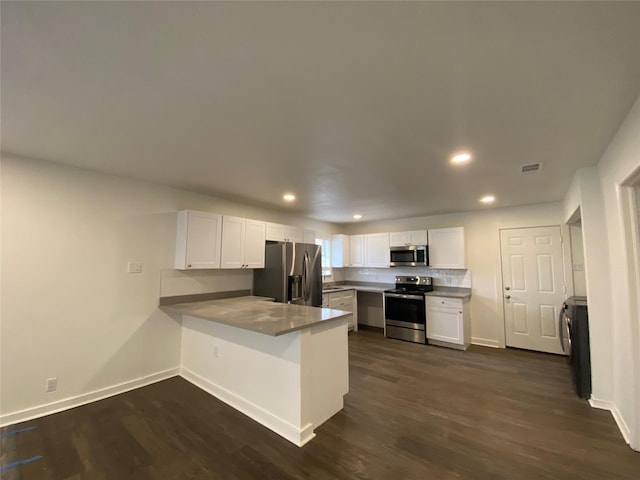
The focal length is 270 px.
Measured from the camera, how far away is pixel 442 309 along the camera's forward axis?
470cm

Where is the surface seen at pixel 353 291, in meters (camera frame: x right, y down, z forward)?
(0.72, 1.10, 5.82)

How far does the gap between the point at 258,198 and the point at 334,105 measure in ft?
8.38

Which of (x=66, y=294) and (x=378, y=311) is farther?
(x=378, y=311)

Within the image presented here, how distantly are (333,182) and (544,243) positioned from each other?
12.4 feet

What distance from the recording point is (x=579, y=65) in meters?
1.36

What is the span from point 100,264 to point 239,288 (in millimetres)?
1815

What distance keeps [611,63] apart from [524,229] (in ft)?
12.7

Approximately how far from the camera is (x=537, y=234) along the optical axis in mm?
4484

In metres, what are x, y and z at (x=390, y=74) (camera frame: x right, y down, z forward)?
(0.37, -0.87, 1.42)

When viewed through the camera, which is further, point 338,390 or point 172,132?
point 338,390

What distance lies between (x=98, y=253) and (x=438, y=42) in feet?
11.7

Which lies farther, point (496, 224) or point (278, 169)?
point (496, 224)

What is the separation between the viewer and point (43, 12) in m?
1.08

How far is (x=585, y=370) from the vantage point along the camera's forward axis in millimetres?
2842

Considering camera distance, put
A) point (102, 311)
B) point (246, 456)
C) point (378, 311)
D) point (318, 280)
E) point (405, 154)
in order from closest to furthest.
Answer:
point (246, 456), point (405, 154), point (102, 311), point (318, 280), point (378, 311)

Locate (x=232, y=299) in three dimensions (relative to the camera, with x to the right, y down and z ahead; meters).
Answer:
(-1.28, 0.87, 3.97)

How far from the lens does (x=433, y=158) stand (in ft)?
8.25

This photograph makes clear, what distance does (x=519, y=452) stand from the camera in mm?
2072

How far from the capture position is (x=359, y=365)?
3.81 m

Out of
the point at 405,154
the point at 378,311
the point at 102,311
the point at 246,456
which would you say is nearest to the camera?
the point at 246,456

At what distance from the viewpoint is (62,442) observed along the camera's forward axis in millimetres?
2203

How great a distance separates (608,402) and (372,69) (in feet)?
12.3
